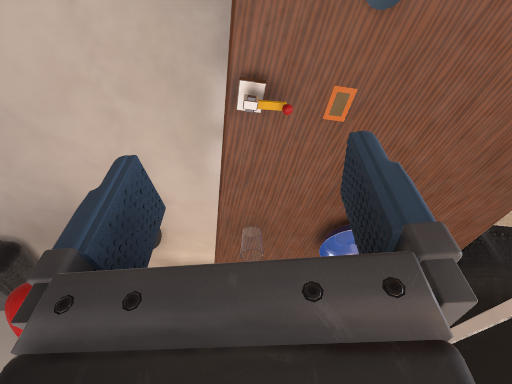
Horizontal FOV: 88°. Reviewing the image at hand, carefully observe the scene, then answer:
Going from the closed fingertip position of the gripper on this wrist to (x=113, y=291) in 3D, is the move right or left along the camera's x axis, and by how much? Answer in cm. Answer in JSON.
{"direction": "left", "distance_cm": 3.1}

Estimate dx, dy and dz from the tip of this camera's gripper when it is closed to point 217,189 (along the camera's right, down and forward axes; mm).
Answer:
(-272, -9, 1781)

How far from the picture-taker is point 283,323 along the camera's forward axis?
0.057 m

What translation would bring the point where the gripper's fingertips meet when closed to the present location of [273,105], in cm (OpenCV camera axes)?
(4.1, -16.9, 41.3)

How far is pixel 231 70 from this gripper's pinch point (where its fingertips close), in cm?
48.2

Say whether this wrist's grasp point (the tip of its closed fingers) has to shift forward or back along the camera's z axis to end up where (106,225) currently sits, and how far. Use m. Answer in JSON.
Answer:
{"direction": "back", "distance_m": 0.034}

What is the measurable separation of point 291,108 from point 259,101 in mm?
66

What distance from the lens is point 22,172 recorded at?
1.799m

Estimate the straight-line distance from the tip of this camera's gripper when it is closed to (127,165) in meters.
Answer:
0.053

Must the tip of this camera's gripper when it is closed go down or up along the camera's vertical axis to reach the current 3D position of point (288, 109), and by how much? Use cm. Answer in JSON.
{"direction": "up", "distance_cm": 15.7}

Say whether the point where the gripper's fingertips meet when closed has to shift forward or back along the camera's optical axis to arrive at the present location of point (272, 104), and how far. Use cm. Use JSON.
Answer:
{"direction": "forward", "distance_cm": 41.2}

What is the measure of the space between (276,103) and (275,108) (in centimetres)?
1.1

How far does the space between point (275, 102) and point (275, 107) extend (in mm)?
11

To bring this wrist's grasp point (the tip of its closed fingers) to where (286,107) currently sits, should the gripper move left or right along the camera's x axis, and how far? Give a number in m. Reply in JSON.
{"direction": "right", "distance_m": 0.067}

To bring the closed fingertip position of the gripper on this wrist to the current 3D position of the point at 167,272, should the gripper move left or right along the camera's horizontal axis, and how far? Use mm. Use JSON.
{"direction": "left", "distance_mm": 18}

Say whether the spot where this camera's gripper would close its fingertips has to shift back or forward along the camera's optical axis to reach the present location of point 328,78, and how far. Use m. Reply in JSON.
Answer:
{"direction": "forward", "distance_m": 0.426}

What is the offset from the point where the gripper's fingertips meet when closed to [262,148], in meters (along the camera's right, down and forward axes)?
(0.022, -0.104, 0.555)

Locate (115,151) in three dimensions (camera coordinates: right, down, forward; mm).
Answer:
(-883, -255, 1672)

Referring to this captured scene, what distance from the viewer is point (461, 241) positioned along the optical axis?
986 millimetres

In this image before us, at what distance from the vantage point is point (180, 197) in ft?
6.473
